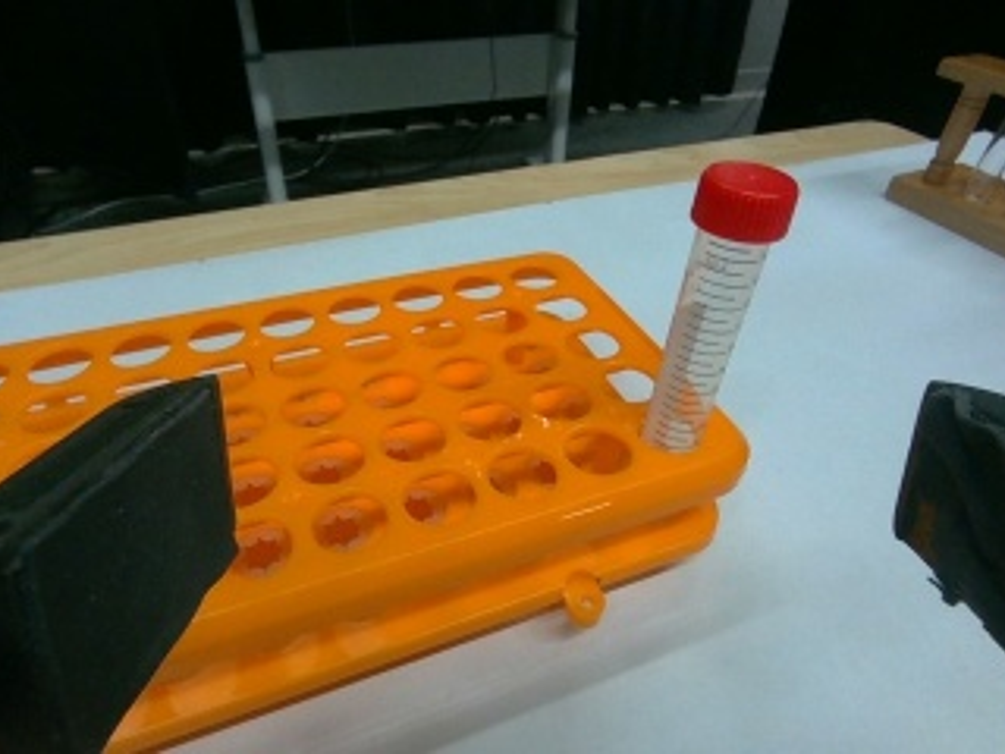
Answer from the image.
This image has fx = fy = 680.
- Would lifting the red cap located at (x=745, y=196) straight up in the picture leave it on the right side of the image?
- yes
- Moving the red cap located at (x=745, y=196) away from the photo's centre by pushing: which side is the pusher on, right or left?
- left
